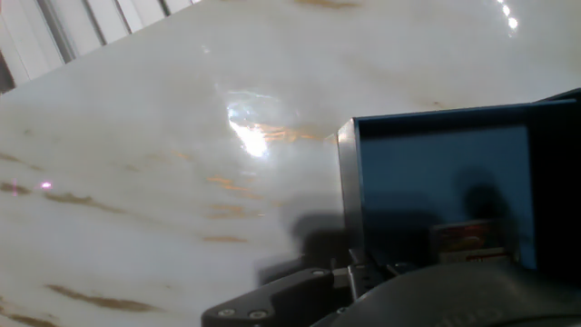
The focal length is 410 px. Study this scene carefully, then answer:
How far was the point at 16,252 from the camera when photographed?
0.870 feet

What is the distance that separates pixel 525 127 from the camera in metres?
0.264

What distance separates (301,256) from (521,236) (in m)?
0.142

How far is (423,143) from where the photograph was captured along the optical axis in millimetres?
262

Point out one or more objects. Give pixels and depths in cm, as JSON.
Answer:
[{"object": "pulled-out drawer", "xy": [436, 182], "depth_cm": 26.2}, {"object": "packet", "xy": [469, 238], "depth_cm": 24.9}]

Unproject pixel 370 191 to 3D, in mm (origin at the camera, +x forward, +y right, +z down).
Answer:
(259, 47, 16)

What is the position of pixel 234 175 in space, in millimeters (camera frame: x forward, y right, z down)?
(275, -41, 7)

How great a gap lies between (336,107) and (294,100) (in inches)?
1.14

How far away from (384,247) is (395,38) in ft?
0.464

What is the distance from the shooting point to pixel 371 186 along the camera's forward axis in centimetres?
25.9

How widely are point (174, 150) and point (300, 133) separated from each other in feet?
0.276

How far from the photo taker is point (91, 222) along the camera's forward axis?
0.881 feet

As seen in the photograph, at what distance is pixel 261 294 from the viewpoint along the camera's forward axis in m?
0.121

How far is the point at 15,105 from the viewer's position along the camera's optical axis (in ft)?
0.881

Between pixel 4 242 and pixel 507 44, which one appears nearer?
pixel 4 242

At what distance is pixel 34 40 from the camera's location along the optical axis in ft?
0.888
